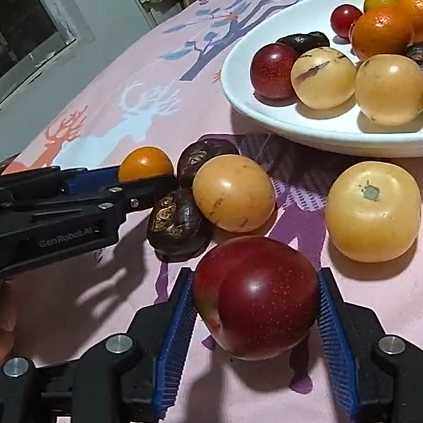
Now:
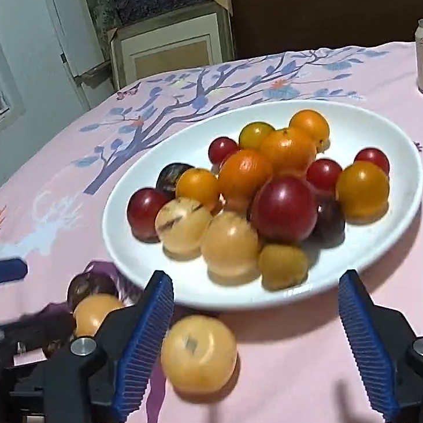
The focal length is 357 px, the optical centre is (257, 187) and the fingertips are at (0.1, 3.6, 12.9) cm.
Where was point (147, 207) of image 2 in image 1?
[276, 63]
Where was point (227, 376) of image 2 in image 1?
[415, 233]
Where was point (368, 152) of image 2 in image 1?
out of view
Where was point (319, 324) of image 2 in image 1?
out of view
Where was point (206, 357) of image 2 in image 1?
[394, 205]
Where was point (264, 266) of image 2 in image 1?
out of view
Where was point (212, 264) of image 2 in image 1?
[371, 109]
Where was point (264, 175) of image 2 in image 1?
[406, 32]
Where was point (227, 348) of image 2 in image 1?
[415, 196]
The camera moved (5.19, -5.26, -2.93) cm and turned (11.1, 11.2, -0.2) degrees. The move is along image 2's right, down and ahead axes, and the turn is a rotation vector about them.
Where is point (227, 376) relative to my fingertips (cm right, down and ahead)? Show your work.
Match in image 1: (415, 233)
Lens distortion: too large to triangulate
Estimated depth ~ 16.5 cm
Right of the camera ~ -1.5 cm
Down from the camera ~ 9.7 cm
From the fingertips = (right, down, depth) - fingertips = (-1.5, 9.7, 16.5) - (0.1, 3.6, 12.9) = (-1.6, 6.1, 3.6) cm
If I closed now, would that point be between the fingertips? no
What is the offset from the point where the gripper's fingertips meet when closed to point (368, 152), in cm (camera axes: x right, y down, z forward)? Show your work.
Match in image 1: out of view, so can't triangulate
Estimated depth ~ 26.1 cm
Right of the camera ~ 8.5 cm
Down from the camera ~ -2.7 cm
From the fingertips = (right, down, depth) - fingertips = (8.5, -2.7, 26.1) - (0.1, 3.6, 12.9) = (8.4, -6.3, 13.2) cm
If I closed now, would that point be between the fingertips? no
